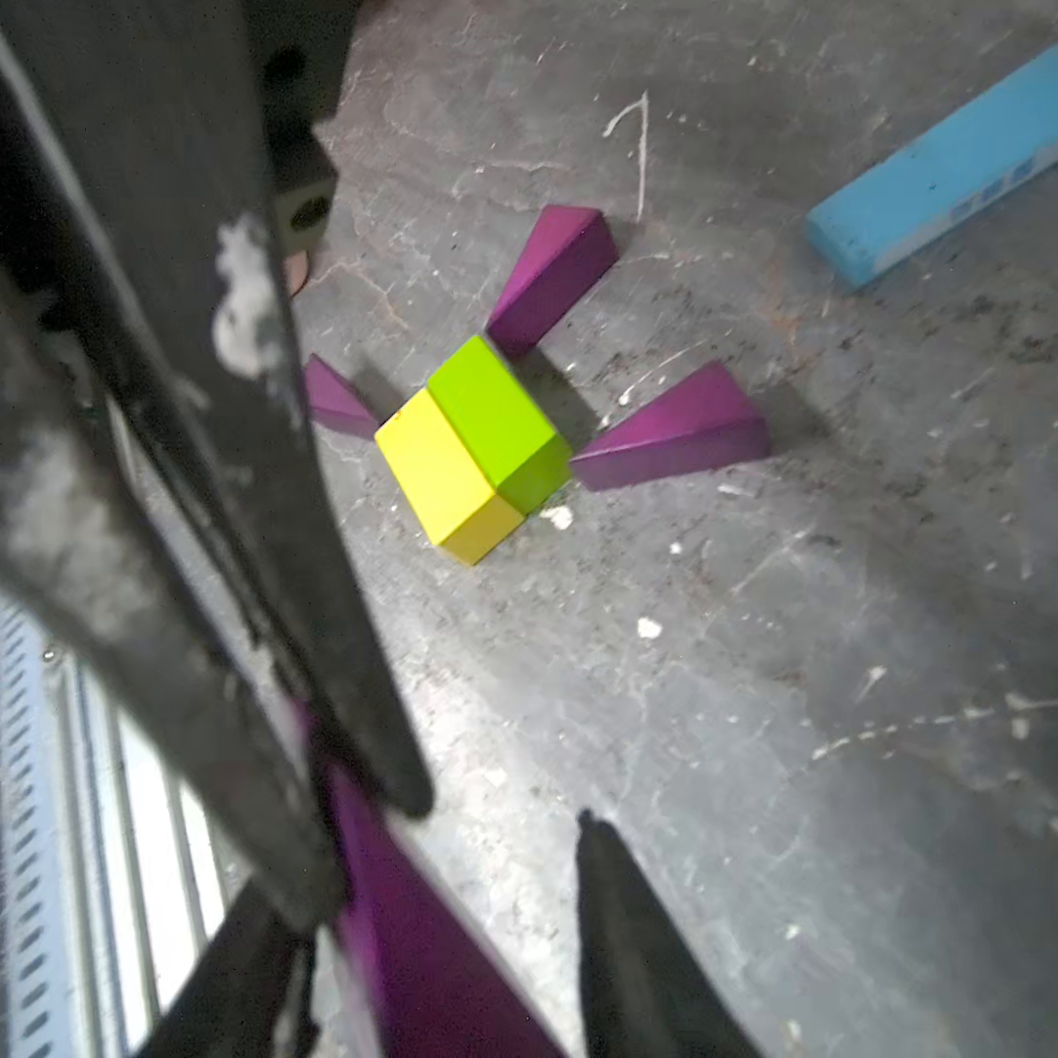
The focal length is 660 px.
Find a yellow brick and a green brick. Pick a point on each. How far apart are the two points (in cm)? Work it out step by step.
Yellow brick: at (467, 517), depth ≈ 23.9 cm
Green brick: at (506, 432), depth ≈ 24.3 cm
Offset in the image plane ≈ 3.2 cm
Depth offset = 24.3 − 23.9 = 0.4 cm
Straight-line distance = √(offset in the image plane² + depth offset²) = √(3.2² + 0.4²) = 3.2 cm
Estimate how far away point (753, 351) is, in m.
0.239
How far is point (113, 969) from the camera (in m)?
0.280
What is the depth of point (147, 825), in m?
0.300
